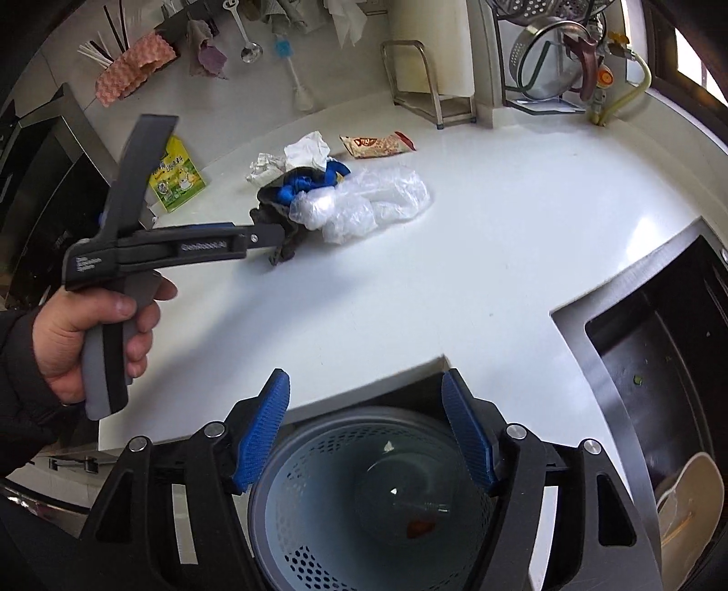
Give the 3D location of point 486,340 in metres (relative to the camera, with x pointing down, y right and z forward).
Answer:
(0.023, 0.091, 0.196)

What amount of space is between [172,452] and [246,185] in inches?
20.00

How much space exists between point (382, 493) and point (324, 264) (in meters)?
0.365

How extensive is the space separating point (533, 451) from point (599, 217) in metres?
0.309

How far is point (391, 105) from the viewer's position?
1.725 ft

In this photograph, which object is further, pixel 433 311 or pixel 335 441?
pixel 335 441

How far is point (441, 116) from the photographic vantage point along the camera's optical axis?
379 mm

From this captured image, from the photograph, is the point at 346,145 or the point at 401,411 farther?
the point at 346,145

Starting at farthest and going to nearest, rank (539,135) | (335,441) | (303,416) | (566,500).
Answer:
(539,135) > (335,441) > (303,416) > (566,500)

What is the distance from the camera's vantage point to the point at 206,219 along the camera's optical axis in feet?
1.419

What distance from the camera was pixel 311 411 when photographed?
222 millimetres

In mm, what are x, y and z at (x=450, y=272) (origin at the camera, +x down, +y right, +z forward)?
(-32, 74, 236)

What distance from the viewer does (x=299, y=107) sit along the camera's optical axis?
48.0 cm

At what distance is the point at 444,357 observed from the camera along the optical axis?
200 millimetres

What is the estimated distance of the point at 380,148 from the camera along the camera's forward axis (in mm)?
367

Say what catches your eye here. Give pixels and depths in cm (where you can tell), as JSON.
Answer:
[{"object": "steel sink", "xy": [660, 341]}, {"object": "perforated blue-grey bin", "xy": [319, 523], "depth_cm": 31.0}]

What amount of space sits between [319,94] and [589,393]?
26.73 inches

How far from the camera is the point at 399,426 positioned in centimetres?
24.9
